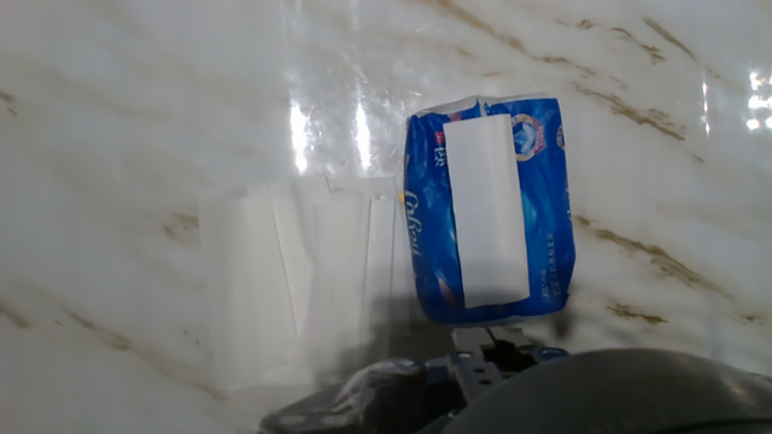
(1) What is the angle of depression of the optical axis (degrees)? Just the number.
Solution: 88
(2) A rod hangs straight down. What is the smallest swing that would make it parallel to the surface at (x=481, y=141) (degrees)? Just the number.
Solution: 83
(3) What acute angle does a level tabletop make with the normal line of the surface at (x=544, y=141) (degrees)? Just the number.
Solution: 75
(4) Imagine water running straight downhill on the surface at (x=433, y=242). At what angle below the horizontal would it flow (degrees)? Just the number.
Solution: 36
